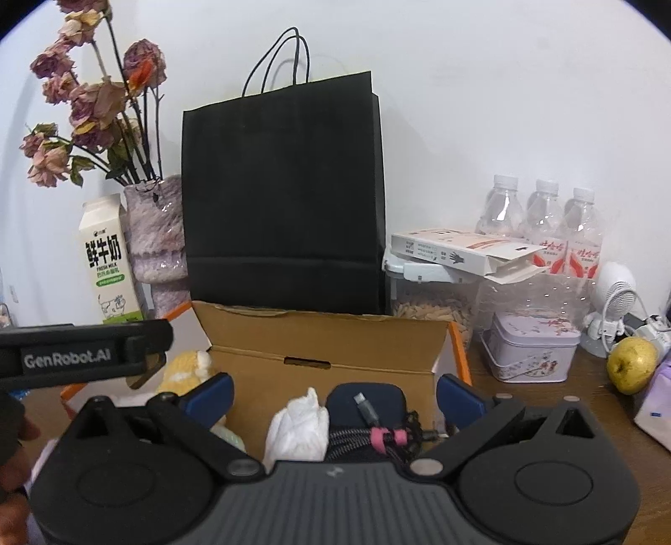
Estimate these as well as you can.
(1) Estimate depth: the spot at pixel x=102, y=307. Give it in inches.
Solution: 15 in
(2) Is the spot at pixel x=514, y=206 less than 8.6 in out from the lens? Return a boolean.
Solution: False
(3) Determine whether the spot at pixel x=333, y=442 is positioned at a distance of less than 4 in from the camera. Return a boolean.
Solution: False
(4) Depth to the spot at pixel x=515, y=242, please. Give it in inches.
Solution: 12 in
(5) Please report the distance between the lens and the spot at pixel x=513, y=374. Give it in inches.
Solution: 12 in
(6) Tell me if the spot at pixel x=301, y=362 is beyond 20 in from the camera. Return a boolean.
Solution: False
